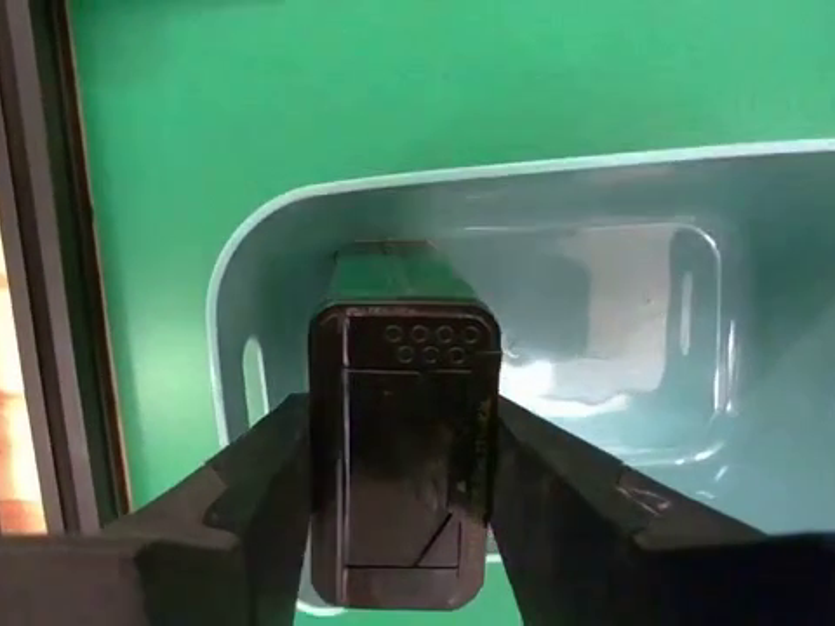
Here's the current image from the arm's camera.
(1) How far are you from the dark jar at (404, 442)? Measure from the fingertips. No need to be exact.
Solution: 2 cm
